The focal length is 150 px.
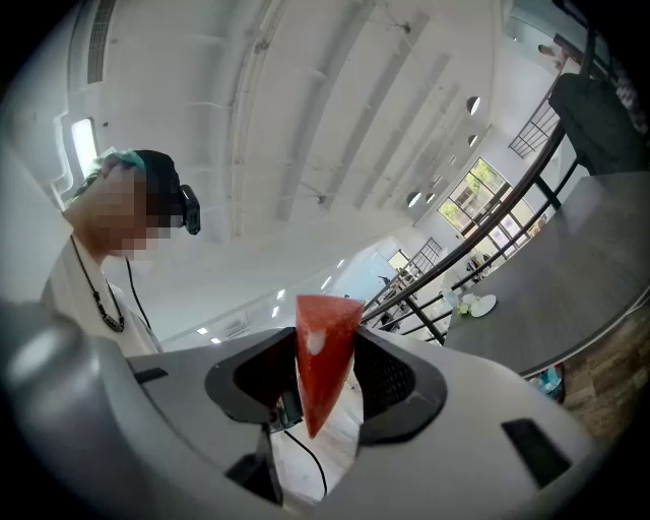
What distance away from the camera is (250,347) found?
0.061m

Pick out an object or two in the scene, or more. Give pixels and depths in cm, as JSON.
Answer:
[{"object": "red watermelon wedge", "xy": [323, 334], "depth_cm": 7.5}]

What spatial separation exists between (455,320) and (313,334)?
0.965m

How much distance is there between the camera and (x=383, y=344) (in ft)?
0.228

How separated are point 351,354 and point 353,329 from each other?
0.060ft

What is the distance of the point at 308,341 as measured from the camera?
75 mm

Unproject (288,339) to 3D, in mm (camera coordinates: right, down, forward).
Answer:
(-22, 48, 81)

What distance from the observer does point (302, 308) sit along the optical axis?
0.307 ft

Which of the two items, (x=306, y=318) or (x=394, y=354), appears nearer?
(x=394, y=354)

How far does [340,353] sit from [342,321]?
0.065 feet

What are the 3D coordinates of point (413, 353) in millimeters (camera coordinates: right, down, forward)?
(40, 45, 58)

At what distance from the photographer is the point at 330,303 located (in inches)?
3.85

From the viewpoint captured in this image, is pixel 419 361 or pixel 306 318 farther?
pixel 306 318

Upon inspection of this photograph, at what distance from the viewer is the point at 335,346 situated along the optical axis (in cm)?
7.8

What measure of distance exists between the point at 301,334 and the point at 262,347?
0.078 feet

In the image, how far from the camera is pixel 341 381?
8.5cm

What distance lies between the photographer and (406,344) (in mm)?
66
